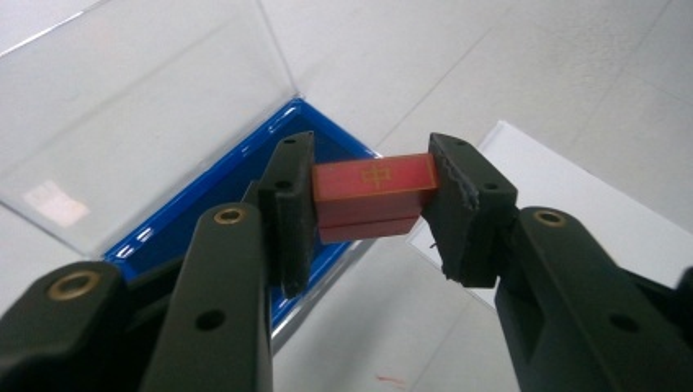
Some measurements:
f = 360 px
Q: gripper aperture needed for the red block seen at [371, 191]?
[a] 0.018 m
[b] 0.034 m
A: [b]
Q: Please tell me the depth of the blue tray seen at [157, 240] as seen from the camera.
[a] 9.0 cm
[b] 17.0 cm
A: [b]
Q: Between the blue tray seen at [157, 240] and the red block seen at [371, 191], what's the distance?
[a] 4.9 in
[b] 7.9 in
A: [a]
